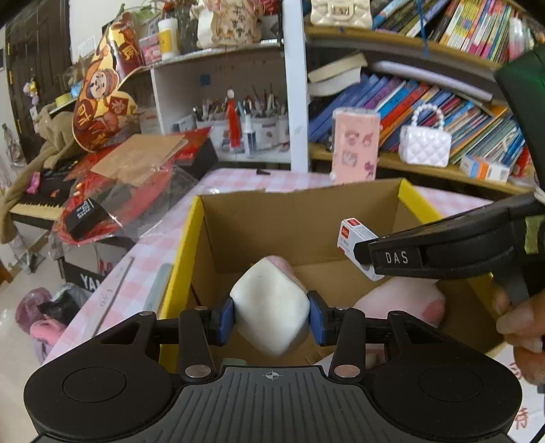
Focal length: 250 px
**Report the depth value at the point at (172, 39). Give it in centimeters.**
The camera is 49.0 cm from the point at (172, 39).

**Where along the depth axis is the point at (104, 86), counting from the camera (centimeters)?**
The camera is 50.9 cm from the point at (104, 86).

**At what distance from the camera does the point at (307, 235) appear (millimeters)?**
Somewhere near 296 mm.

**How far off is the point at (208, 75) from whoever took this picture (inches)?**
Its depth is about 29.4 in.

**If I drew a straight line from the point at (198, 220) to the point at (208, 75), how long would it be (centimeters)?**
I get 76.1 cm.

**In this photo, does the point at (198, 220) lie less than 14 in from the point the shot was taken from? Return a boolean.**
True

